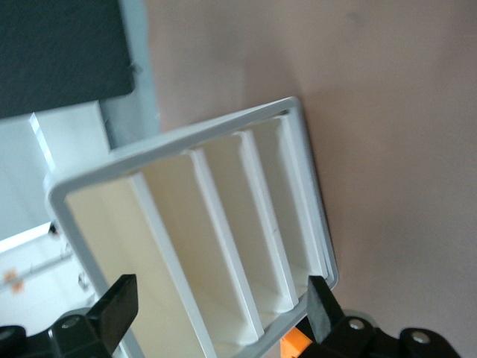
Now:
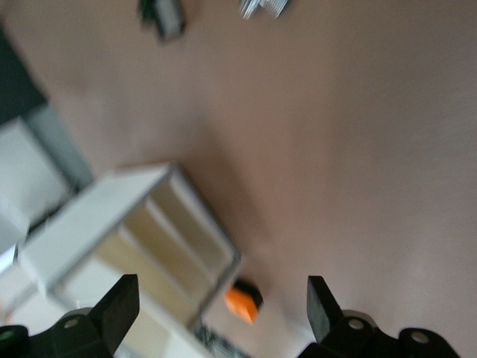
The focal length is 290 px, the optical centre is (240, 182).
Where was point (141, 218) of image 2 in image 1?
[226, 160]
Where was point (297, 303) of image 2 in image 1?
out of view
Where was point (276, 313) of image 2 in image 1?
out of view
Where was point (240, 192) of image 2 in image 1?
[410, 154]
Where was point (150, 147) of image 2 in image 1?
[264, 74]
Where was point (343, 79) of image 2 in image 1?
out of view
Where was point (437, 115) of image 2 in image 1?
out of view
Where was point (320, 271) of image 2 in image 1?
out of view
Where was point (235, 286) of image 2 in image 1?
[297, 326]
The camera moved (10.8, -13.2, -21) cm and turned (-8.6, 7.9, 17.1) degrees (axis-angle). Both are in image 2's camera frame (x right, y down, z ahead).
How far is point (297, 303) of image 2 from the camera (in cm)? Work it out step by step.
In image 1: out of view, so can't triangulate
Estimated depth: about 68.0 cm
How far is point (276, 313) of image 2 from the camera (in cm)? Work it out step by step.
In image 1: out of view, so can't triangulate
Estimated depth: about 80.2 cm
